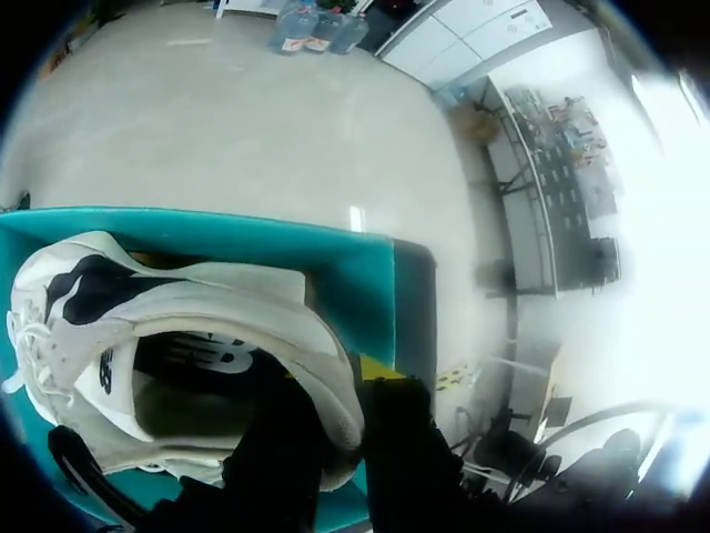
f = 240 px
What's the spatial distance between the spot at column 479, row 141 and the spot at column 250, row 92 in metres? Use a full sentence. Between the spot at column 479, row 141 and the spot at column 250, row 92, the distance is 2.56 meters.
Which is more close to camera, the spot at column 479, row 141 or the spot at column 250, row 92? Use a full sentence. Weighing the spot at column 479, row 141 against the spot at column 250, row 92 for camera distance, the nearer is the spot at column 250, row 92.
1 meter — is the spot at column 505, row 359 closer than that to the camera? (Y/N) N.
